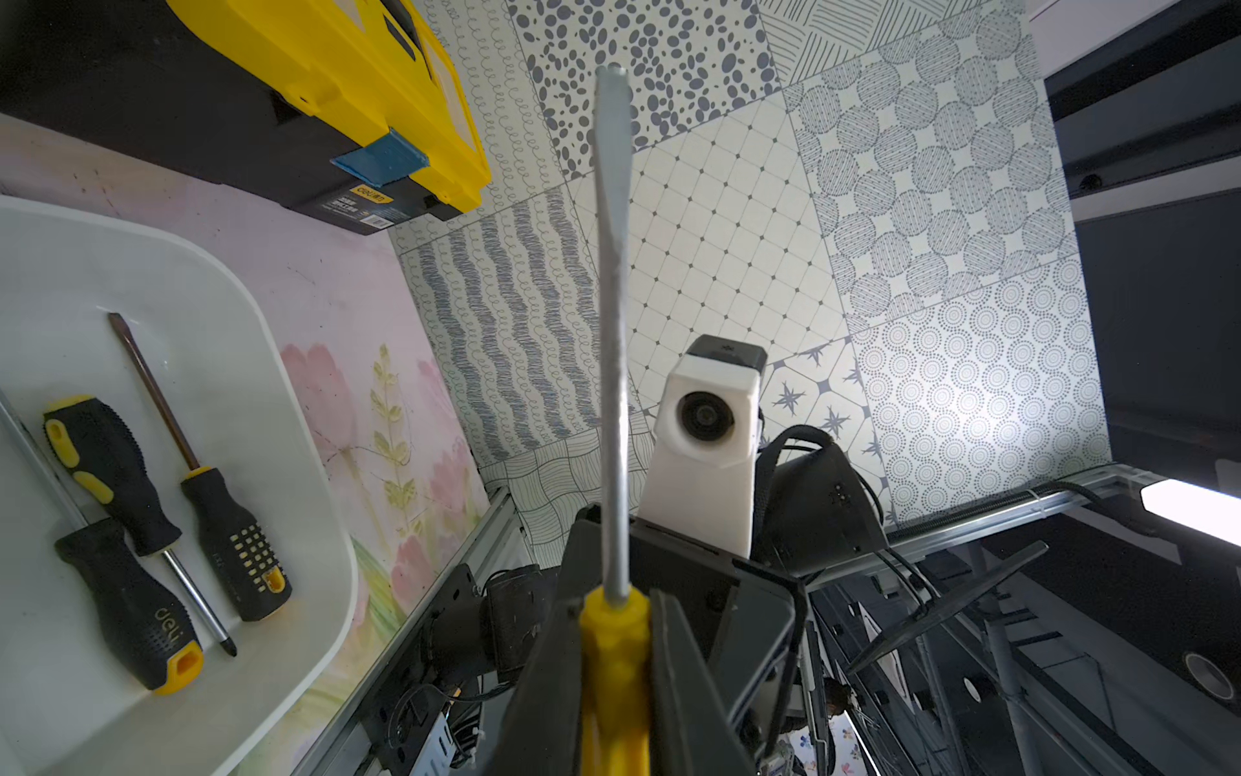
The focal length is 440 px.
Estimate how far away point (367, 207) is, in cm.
47.8
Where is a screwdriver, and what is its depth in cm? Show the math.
Pixel: (234, 542)
Opposite edges: (110, 312), (271, 612)
Span in pixels = sqrt((271 - 110)**2 + (612 - 312)**2) = 340 px
Real span ~ 19.3 cm
Distance from the camera = focal length * real span / span in pixels = 440 * 19.3 / 340 = 25.0 cm
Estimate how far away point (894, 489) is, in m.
0.712
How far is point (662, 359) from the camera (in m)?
0.704
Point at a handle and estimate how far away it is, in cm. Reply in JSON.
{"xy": [97, 448], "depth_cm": 21.5}
